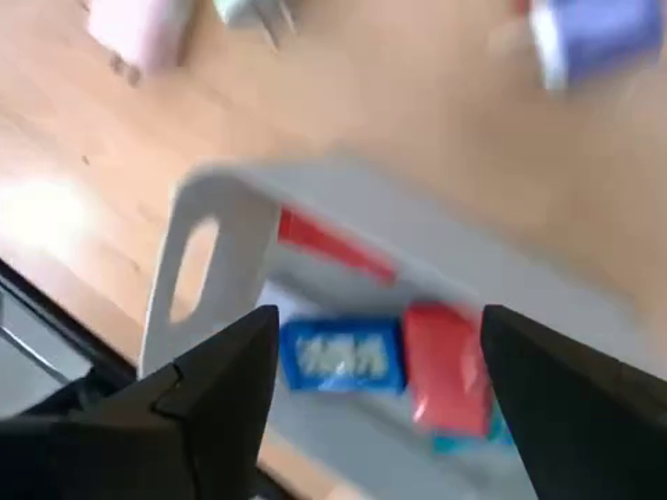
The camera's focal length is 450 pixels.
Query: In this picture, how far from the camera is the spot at pixel 67,334? I need it in meters.
Result: Approximately 0.364 m.
Query: Is the spot at pixel 288,339 more remote from the camera than the spot at pixel 632,215?
Result: Yep.
Query: please estimate depth for the spot at pixel 544,432
I need it in meters.
Result: Approximately 0.079 m.
Query: Can you estimate how far the spot at pixel 288,339 is from the spot at pixel 67,334? I need it in meters.
Result: Approximately 0.235 m.
Query: I want to know how far the spot at pixel 544,432 is from the spot at pixel 632,215. I need it in meters.
Result: Approximately 0.132 m.
Query: the camera and the spot at pixel 646,56 more than 0.4 m apart?
Result: Nope.
Query: How far from the camera would you say the spot at pixel 642,193 is? I need it in meters.
Result: Approximately 0.169 m.
